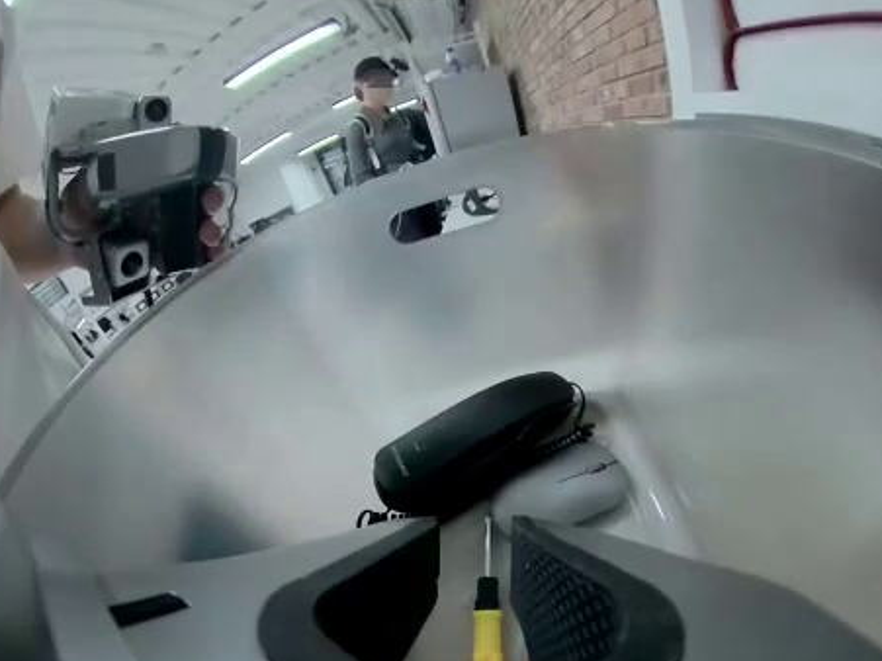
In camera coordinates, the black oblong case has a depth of 22.5 centimetres.
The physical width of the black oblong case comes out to 7.6 centimetres.
